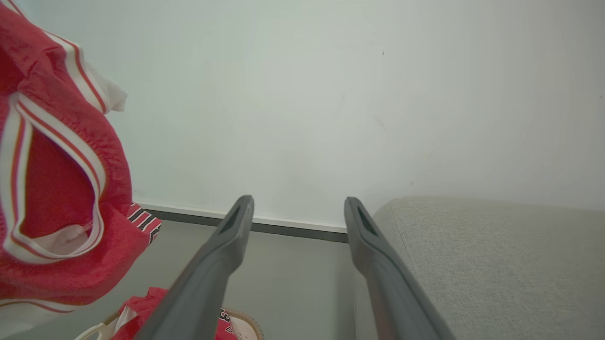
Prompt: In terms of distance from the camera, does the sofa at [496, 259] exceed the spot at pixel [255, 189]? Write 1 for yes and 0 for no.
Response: 0

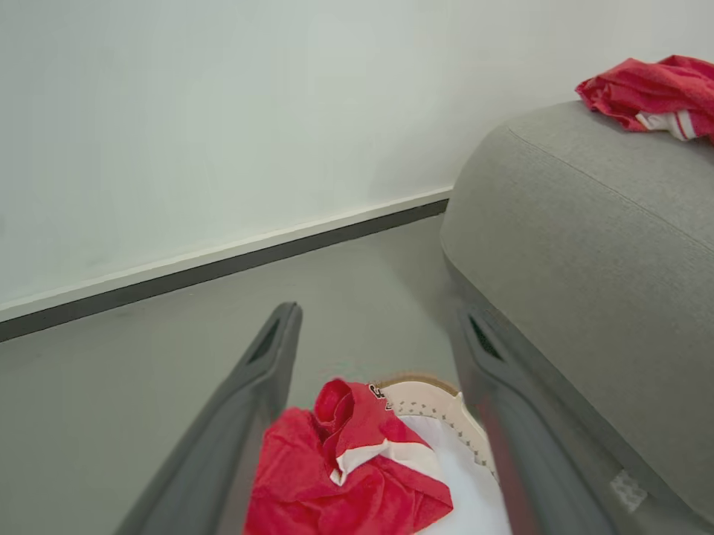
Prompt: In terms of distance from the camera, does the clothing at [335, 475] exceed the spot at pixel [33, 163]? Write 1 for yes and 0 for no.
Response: 0

